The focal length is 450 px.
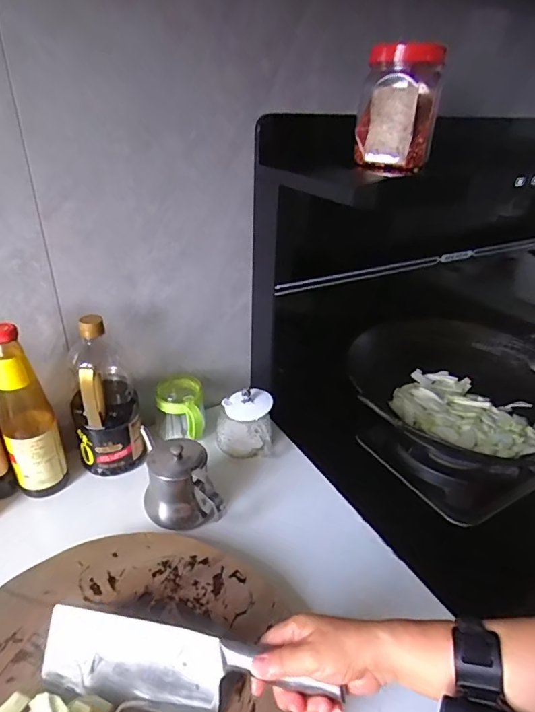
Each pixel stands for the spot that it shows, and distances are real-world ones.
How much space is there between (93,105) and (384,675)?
70.1cm

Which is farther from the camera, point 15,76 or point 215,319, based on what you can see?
point 215,319

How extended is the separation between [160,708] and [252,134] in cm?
72.2

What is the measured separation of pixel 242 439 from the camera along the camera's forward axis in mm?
776

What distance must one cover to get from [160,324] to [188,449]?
0.234 meters

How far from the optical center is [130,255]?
680 millimetres

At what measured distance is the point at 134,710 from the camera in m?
0.409

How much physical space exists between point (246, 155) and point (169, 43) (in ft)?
0.581

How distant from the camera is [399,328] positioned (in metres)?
0.882

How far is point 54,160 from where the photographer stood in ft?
1.895

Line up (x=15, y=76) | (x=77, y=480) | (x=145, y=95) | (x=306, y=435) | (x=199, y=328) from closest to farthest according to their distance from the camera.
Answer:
(x=15, y=76) → (x=145, y=95) → (x=77, y=480) → (x=199, y=328) → (x=306, y=435)

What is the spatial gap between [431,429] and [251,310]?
1.240 ft

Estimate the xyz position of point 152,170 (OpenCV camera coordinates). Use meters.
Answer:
(-0.162, -0.262, 0.633)

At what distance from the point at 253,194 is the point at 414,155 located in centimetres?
24.7

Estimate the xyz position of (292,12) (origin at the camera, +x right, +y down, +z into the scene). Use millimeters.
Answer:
(35, -490, 639)

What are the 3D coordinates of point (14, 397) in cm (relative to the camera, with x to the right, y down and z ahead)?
(-34.8, 5.7, 61.6)

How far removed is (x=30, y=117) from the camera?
0.543 metres

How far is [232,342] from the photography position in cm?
85.1

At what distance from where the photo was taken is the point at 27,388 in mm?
612

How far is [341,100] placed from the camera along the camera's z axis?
2.275 ft

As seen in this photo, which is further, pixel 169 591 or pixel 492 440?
pixel 492 440

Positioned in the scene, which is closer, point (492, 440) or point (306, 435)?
point (492, 440)

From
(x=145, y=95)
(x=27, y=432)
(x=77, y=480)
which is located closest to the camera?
(x=145, y=95)
